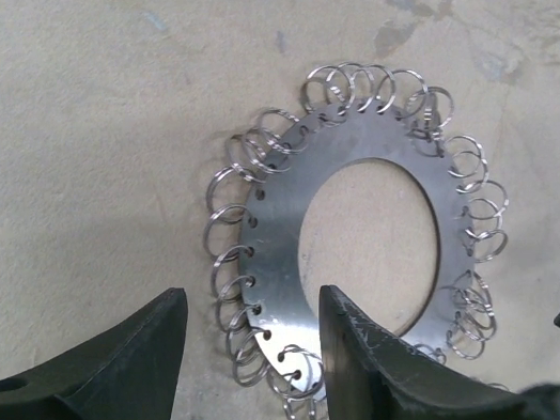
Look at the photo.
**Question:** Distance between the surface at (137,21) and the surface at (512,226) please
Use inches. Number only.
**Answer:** 8.9

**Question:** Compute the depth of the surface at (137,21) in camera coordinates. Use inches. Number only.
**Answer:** 6.5

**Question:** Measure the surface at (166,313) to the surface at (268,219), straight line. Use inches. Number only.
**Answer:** 3.1

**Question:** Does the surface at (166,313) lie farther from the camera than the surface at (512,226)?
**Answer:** No

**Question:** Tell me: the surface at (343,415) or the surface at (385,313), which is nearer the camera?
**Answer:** surface at (343,415)

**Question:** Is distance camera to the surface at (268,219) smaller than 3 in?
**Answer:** No

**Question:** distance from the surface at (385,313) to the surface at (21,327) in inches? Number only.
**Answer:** 6.0

